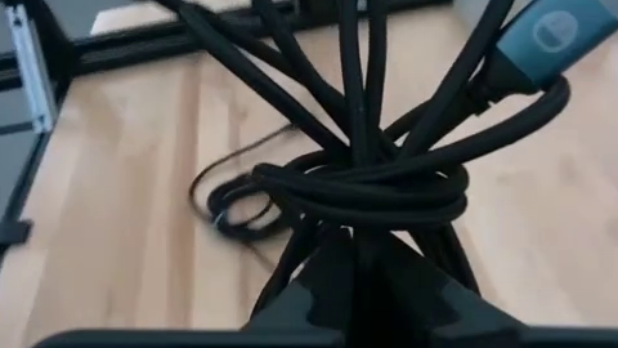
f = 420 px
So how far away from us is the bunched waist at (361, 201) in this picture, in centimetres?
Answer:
8.7 centimetres
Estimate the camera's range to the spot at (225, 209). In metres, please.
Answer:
0.379 metres
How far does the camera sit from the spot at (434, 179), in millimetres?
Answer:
91 millimetres
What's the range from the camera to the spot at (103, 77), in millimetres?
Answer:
557 millimetres
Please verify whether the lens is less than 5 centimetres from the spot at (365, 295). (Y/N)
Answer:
N
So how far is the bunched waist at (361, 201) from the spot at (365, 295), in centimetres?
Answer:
2.0 centimetres
